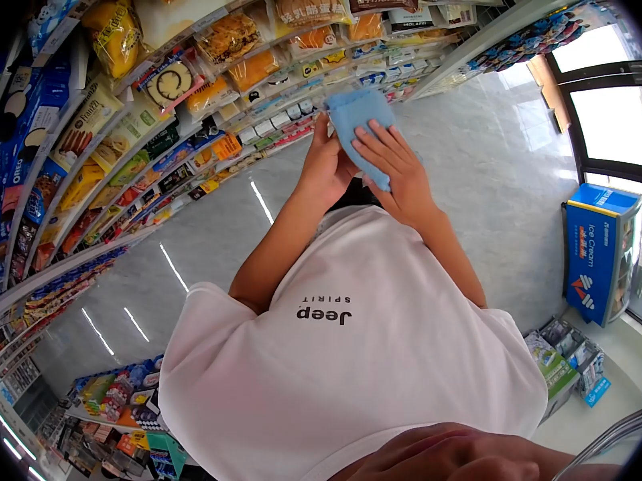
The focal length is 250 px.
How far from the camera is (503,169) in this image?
1.370m

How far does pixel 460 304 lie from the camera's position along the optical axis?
245mm

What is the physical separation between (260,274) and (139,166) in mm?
519

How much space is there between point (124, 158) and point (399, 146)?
0.593 meters

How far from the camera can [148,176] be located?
28.03 inches

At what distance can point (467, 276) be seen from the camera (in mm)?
379

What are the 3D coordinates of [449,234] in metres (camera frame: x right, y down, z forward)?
(0.210, -0.010, 0.366)

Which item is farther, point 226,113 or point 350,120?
point 226,113

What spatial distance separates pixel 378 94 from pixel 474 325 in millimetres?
348

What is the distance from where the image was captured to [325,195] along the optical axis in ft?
1.146

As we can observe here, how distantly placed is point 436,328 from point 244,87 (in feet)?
1.916

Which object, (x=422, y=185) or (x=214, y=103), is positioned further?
(x=214, y=103)

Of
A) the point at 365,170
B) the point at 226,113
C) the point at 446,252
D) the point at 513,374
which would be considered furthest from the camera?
the point at 226,113

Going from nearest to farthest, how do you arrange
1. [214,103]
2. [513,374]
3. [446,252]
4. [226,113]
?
[513,374] → [446,252] → [214,103] → [226,113]

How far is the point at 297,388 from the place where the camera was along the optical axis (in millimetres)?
155

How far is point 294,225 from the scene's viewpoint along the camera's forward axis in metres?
0.356

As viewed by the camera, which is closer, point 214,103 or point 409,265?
point 409,265

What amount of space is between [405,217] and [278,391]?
28.7 cm

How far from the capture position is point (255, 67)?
445mm

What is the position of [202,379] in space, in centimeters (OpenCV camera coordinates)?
(-9.4, 11.1, 15.7)

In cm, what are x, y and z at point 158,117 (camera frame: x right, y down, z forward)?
(-34.1, -26.0, 38.7)

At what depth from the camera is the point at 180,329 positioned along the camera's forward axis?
0.217m

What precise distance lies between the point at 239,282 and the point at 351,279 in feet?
0.638
